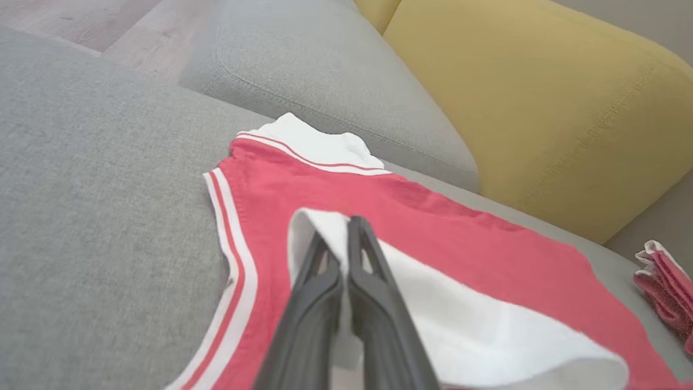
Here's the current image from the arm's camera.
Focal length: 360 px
What distance is the yellow cushion at (x=536, y=84) from the camera at? 0.727 metres
how far away is point (x=453, y=24) from the camera in this shot 1.071 metres
Can you tell how far point (x=259, y=30) is from the camera? 0.643 metres
What distance separates point (x=103, y=190) from point (x=453, y=24)? 1.104 metres
Let me know the depth of point (x=473, y=223). 0.376 metres
Point (x=637, y=166) and point (x=103, y=190): which one is nearer to the camera? Point (x=103, y=190)
